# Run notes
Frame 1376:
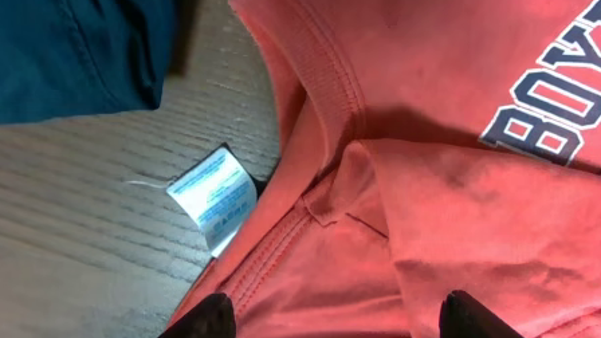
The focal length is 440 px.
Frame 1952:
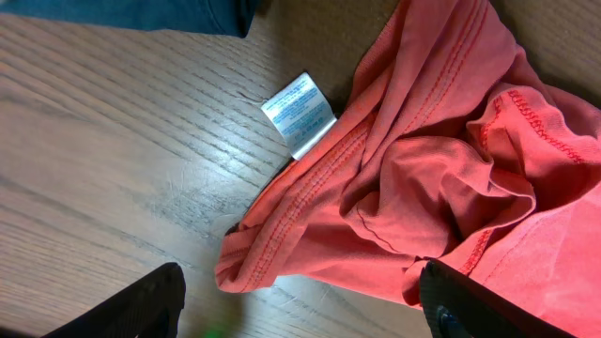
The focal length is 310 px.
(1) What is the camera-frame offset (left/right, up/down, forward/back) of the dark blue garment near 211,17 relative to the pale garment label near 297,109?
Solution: 3.4 cm left, 2.8 cm up and 4.8 cm back
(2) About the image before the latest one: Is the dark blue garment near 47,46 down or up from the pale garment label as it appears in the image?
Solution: Up
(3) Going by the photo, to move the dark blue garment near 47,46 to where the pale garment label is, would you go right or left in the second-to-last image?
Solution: Right
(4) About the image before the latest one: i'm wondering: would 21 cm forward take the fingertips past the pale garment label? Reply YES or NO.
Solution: YES
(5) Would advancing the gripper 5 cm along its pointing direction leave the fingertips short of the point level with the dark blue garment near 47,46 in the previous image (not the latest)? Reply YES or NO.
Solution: YES
